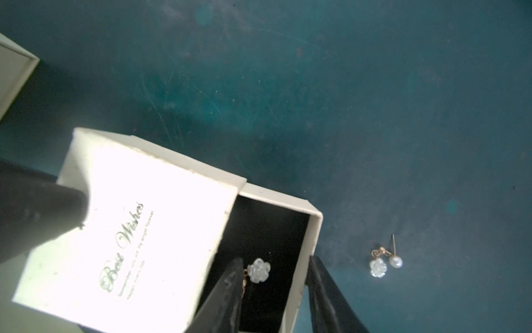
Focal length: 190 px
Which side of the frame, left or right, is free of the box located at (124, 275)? Right
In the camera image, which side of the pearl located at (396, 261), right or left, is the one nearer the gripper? Left
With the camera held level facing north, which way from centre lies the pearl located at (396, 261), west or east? East
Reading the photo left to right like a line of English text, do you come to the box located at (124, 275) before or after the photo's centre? Before
